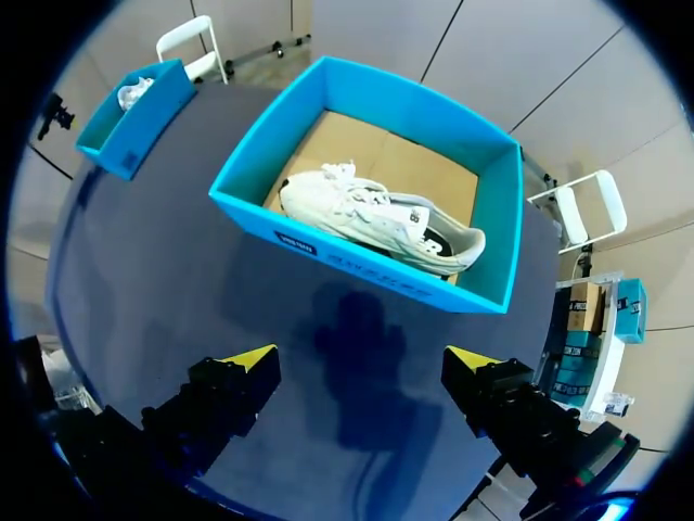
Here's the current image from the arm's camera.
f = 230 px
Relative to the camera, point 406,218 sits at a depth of 0.265 meters.
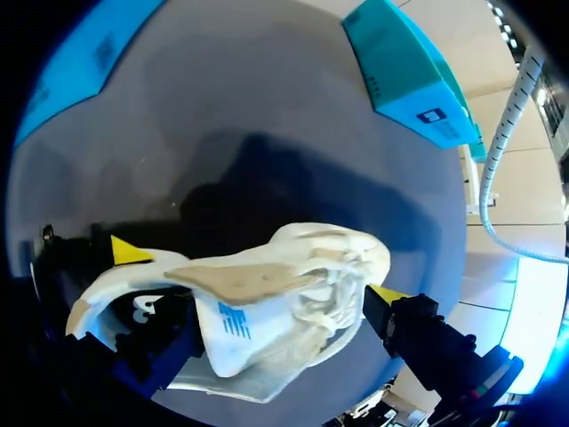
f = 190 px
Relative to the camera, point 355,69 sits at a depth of 0.251 meters.
